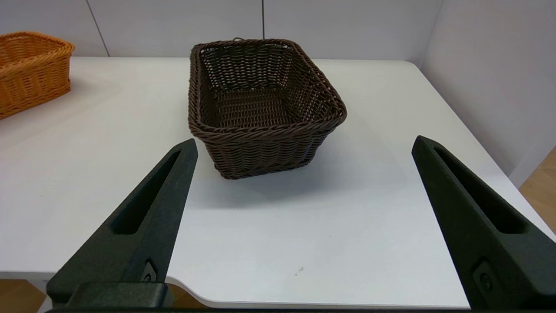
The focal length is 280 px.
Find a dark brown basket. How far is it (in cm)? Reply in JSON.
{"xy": [260, 104], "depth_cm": 53.7}
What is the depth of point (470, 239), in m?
0.084
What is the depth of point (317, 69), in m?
0.444
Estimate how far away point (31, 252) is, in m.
0.301
